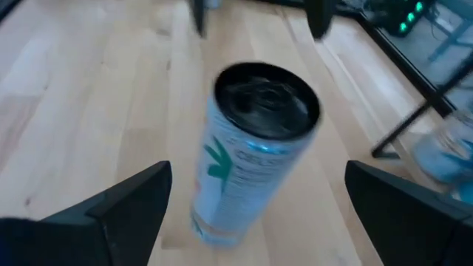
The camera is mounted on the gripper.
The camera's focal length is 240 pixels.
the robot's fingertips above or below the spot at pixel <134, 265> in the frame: Above
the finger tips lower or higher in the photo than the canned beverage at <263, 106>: Lower
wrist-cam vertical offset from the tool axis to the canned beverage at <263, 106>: Up by 2.6 cm
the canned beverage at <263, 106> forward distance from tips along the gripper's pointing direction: 2.1 cm
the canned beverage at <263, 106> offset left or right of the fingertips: Right by 0.3 cm
